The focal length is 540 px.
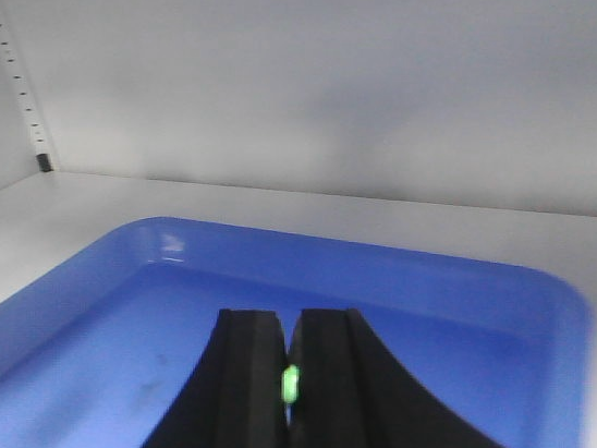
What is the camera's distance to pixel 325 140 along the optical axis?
494 mm

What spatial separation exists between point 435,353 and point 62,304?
0.796 ft

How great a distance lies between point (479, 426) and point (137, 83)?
467mm

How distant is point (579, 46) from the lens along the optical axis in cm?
36.9

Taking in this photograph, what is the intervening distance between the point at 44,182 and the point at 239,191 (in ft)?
0.89

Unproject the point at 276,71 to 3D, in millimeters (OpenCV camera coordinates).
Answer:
(-20, -138, 483)

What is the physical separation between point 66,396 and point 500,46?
0.36 m

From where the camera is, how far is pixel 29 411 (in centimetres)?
29.6

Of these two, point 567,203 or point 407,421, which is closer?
point 407,421

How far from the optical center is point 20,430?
28.5cm

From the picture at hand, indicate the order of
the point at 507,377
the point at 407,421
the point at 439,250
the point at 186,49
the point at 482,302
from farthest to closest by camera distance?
the point at 186,49
the point at 439,250
the point at 482,302
the point at 507,377
the point at 407,421

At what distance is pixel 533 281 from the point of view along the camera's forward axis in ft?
0.98

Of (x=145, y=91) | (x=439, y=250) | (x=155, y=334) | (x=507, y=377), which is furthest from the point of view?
(x=145, y=91)

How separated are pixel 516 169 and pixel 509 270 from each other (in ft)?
0.49

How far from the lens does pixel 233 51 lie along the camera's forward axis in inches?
19.41

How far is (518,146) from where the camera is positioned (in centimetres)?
41.8

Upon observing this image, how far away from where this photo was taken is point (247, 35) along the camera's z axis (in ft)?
1.57

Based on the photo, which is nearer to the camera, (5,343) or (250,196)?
(5,343)

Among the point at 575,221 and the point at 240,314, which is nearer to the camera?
the point at 240,314

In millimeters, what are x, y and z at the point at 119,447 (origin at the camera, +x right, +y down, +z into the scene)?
(-87, 109, 267)

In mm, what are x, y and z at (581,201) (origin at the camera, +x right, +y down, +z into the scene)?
(214, -18, 417)

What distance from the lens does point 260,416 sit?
8.3 cm

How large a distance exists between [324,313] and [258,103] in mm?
415
